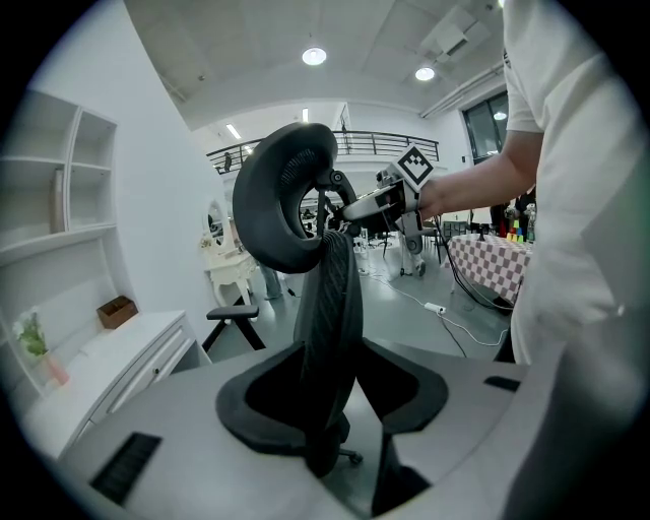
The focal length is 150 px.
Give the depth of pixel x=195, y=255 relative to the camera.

140 cm

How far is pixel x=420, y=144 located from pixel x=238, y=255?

645 cm

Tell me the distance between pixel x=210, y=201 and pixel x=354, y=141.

451 cm

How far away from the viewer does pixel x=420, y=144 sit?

410 cm

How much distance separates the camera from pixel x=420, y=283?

217 cm

